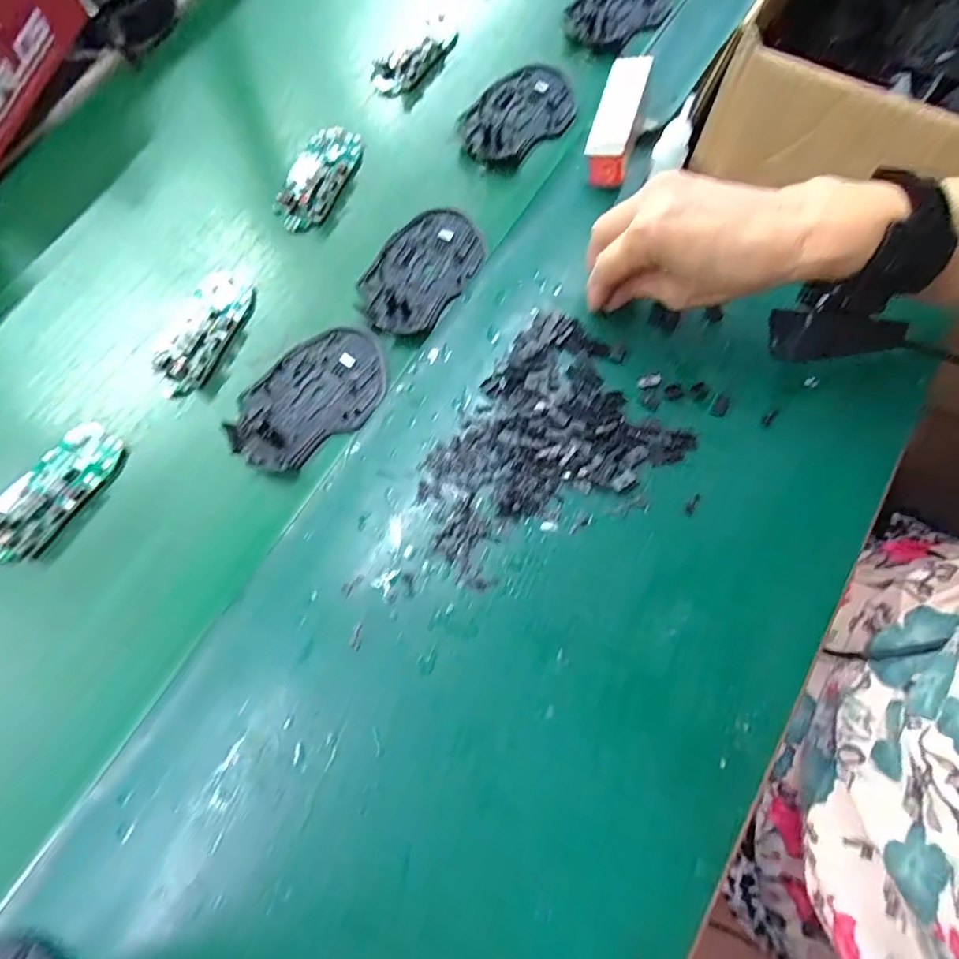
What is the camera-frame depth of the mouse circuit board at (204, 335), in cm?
37.1
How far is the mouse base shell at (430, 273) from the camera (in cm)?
38.5
